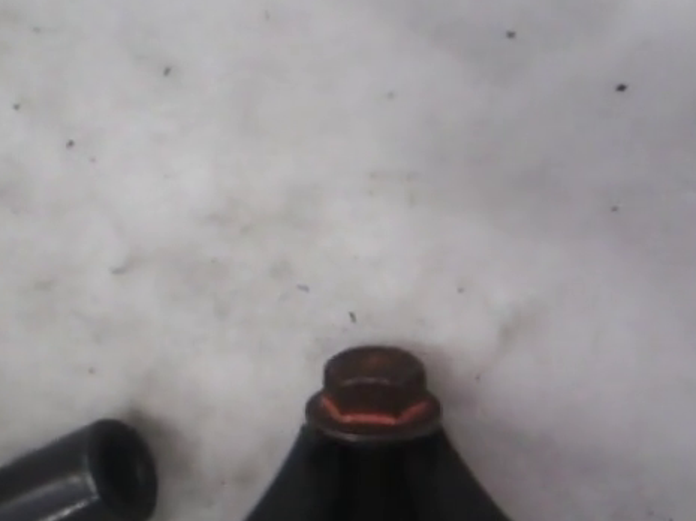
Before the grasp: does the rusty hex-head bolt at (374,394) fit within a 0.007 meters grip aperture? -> No
